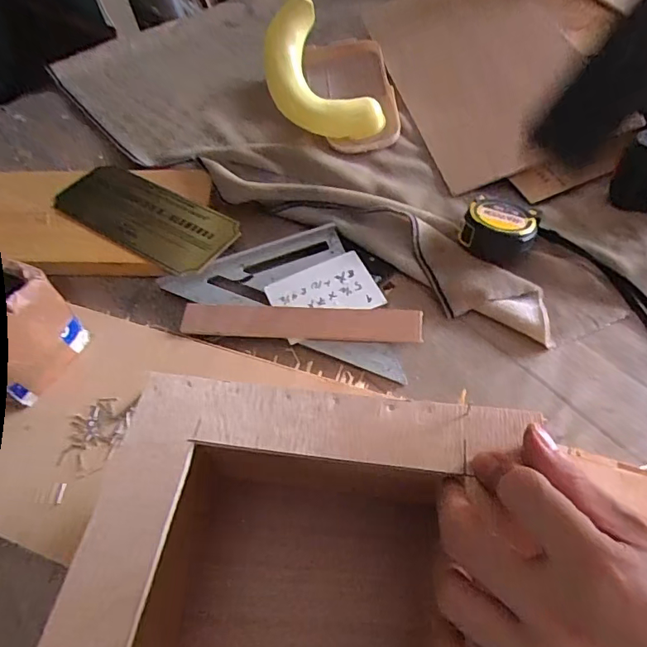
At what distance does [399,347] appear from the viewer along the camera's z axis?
0.43m

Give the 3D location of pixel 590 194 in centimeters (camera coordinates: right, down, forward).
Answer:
(27.7, -13.4, 53.0)

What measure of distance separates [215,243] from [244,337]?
0.11 m

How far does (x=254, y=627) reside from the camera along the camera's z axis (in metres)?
0.31

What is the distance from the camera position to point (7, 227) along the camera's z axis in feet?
1.85

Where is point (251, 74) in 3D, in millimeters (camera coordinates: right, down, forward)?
(-110, -378, 775)

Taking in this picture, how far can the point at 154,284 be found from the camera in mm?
503

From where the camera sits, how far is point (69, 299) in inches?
19.80

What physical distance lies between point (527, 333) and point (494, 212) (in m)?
0.12

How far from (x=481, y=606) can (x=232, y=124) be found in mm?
620

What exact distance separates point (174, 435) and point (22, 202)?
17.48 inches

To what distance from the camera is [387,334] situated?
0.44 meters

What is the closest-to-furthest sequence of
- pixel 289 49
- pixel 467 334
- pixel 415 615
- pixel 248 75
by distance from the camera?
1. pixel 415 615
2. pixel 467 334
3. pixel 289 49
4. pixel 248 75

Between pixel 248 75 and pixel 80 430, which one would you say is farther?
pixel 248 75

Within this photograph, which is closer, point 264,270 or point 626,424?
point 626,424

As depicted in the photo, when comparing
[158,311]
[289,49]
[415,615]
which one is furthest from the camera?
[289,49]

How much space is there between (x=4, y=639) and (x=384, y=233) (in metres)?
0.43

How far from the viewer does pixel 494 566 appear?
0.644 feet

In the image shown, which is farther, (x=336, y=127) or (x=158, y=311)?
(x=336, y=127)

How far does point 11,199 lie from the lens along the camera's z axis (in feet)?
1.90

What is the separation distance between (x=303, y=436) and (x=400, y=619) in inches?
5.64

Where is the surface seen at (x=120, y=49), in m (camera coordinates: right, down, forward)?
(-0.314, -0.424, 0.789)

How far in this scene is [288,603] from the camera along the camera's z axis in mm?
320
